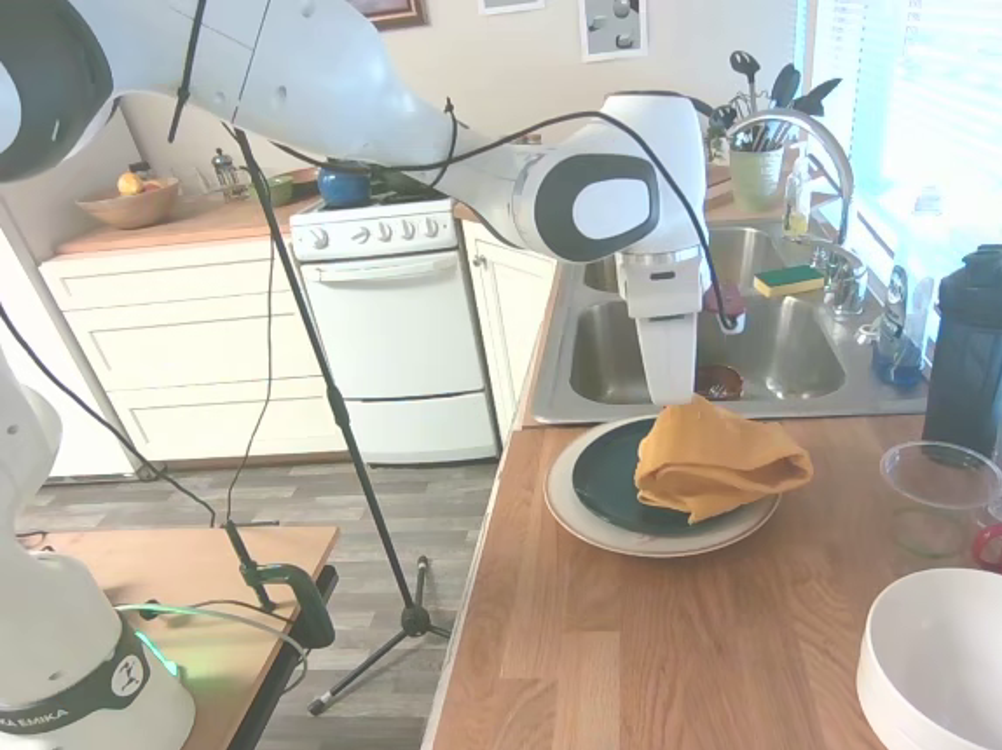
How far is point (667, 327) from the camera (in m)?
0.586
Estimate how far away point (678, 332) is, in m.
0.583
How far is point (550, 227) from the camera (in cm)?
54.4
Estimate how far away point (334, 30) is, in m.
0.427
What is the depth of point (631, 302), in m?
0.585
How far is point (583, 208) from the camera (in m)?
0.538
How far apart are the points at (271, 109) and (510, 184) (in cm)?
20.9
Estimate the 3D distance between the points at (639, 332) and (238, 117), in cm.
33.6
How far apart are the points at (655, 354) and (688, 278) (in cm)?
7.3
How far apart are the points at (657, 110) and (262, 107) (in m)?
0.297
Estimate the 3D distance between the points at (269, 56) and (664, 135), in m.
0.299
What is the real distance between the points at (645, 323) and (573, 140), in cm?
16.2
